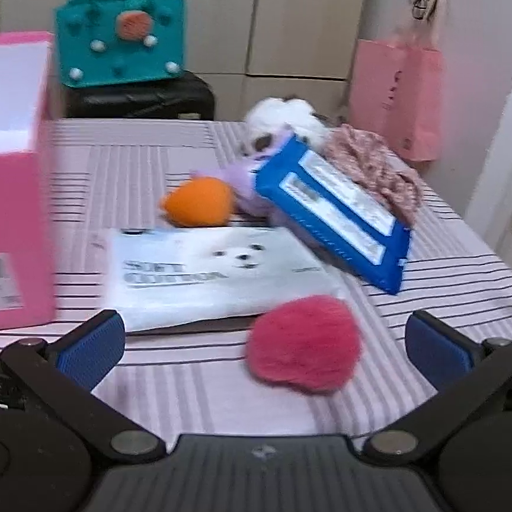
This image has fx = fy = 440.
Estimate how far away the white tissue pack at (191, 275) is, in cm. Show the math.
Actual span ≈ 13.1 cm
Opposite edges: (103, 283), (321, 264)
Span in pixels = √((321 - 103)² + (283 - 264)²) = 219 px
Distance from the camera = focal length · actual span / span in pixels = 440 · 13.1 / 219 = 26.3 cm
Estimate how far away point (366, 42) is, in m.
1.12
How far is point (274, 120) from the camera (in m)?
0.40
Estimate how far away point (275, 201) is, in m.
0.31
